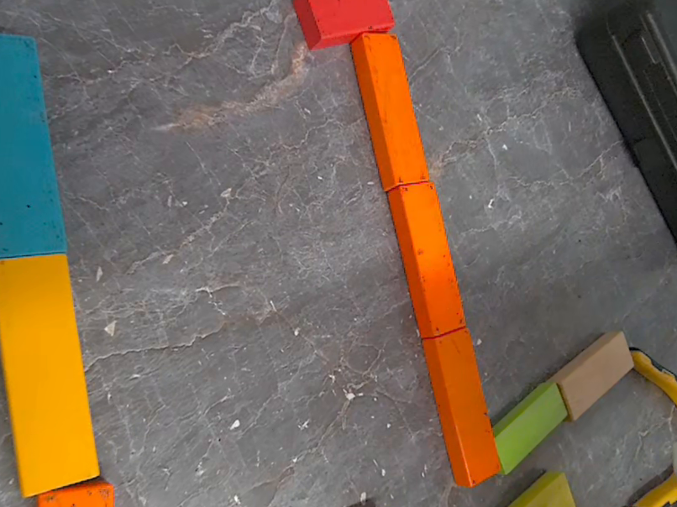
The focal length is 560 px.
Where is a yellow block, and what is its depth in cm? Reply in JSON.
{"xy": [49, 410], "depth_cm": 23.0}
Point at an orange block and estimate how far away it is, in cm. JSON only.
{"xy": [413, 201], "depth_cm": 34.7}
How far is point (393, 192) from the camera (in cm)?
34.8
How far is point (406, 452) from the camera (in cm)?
33.7
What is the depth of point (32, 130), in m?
0.239
